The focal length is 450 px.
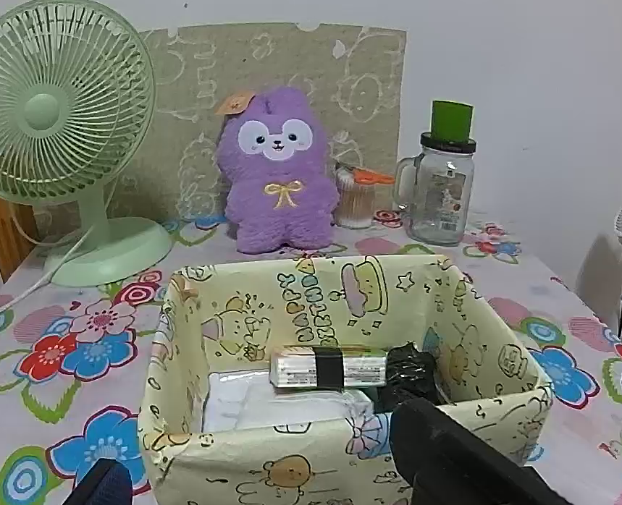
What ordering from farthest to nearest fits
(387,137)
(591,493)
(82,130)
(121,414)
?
(387,137), (82,130), (121,414), (591,493)

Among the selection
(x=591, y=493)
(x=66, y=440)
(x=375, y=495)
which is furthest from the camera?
(x=66, y=440)

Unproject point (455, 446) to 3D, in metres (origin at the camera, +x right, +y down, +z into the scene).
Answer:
(0.027, 0.035, 0.074)

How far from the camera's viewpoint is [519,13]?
0.578 m

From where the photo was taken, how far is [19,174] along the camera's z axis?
0.363 metres

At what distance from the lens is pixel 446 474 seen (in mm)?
70

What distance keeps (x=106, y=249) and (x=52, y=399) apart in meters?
0.241

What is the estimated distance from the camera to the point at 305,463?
0.537ft

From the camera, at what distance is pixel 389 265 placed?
309 mm

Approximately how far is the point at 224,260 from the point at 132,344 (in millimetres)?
177

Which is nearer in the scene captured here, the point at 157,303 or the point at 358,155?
the point at 157,303

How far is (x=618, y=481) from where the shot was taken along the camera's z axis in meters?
0.230

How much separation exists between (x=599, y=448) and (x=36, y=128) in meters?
0.544

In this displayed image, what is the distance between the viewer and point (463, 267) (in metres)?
0.518

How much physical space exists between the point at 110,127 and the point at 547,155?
0.667 m

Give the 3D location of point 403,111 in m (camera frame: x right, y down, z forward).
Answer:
(0.135, -0.214, 0.631)

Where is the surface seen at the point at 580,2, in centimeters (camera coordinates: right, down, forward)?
(44.3, -45.3, 57.0)

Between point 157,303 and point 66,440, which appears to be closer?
point 66,440

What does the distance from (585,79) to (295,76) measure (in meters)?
0.499

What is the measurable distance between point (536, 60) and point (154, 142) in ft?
1.972

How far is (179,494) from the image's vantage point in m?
0.162

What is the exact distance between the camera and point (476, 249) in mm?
570

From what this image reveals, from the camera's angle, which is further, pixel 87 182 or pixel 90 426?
pixel 87 182
